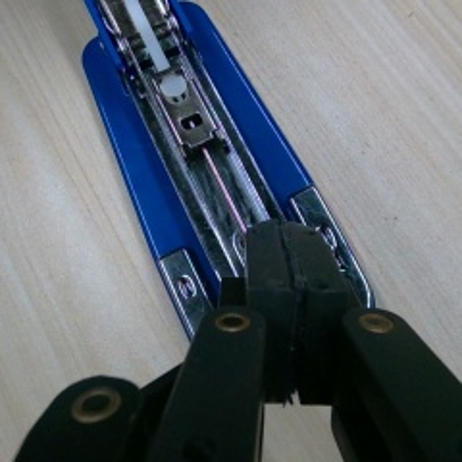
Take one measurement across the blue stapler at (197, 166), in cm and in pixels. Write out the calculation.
True span ~ 5.3 cm
Edges: (131, 195), (279, 131)
Apparent span = sqrt((279 - 131)**2 + (195 - 131)**2) = 161 px
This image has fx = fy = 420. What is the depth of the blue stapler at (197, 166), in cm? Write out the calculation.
Depth = focal length * true span / apparent span = 420 * 5.3 / 161 = 13.8 cm
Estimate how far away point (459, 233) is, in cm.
14.1
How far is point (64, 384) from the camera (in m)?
0.135
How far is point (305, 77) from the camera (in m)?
0.155
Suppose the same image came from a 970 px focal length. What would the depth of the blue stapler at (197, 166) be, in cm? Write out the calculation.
Depth = focal length * true span / apparent span = 970 * 5.3 / 161 = 31.9 cm
